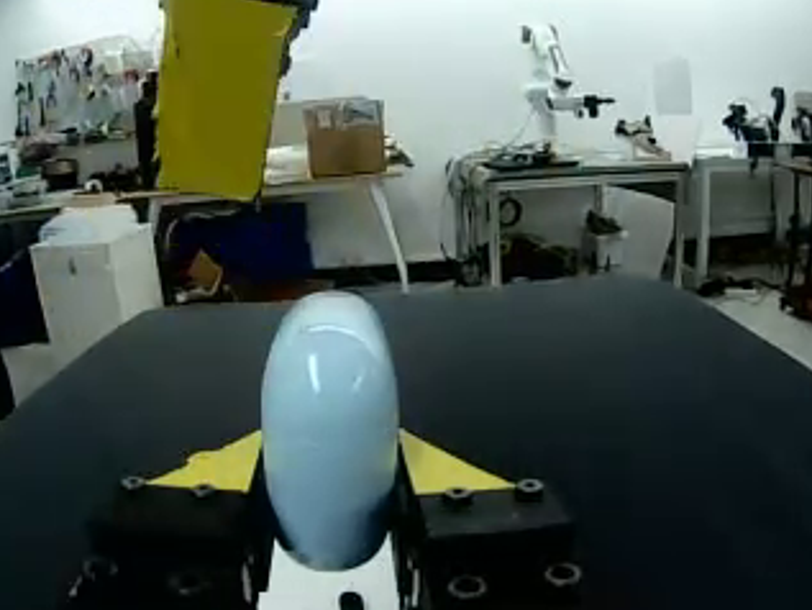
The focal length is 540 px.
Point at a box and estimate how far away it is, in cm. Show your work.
Location: (344, 126)
Edges: (308, 140), (382, 134)
Span in the image = sqrt((382 - 308)**2 + (140 - 134)**2) = 74 px
Physical span ~ 33.3 cm
Depth = focal length * physical span / span in the image = 540 * 33.3 / 74 = 243.0 cm
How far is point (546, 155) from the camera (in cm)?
227.8
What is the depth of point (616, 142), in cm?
249.2
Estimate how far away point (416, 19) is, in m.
2.851
